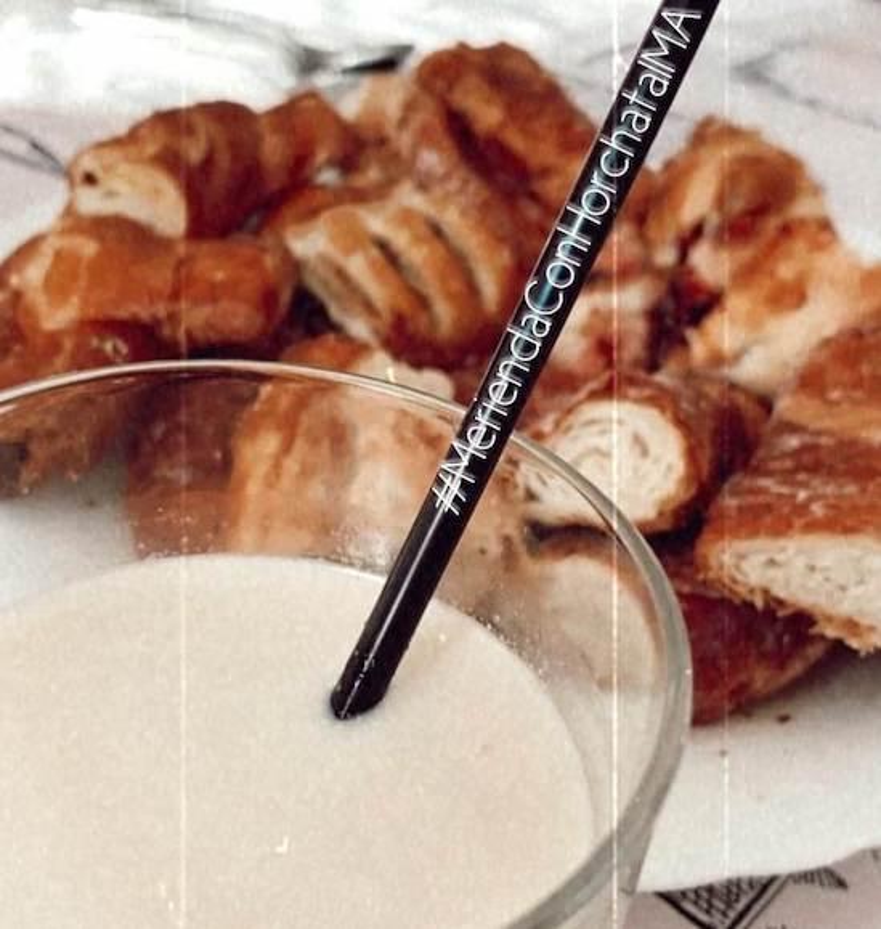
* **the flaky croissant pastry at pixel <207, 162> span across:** 3.2 cm
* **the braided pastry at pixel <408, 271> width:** 4.1 cm
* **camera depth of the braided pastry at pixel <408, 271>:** 61.0 cm
